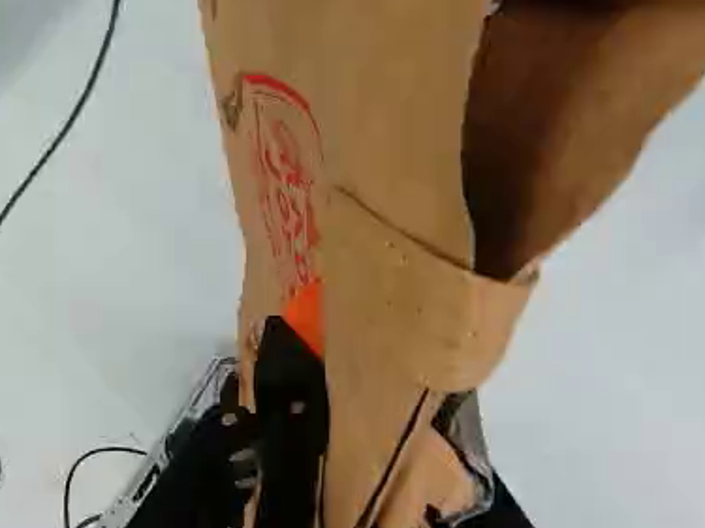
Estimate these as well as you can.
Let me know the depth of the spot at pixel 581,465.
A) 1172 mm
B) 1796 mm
A
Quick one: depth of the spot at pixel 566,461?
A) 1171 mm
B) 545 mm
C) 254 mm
A
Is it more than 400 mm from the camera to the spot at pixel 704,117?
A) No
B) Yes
B
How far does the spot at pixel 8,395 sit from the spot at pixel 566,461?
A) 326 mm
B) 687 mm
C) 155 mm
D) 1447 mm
D
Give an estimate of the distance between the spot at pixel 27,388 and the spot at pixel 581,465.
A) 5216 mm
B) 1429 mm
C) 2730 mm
B
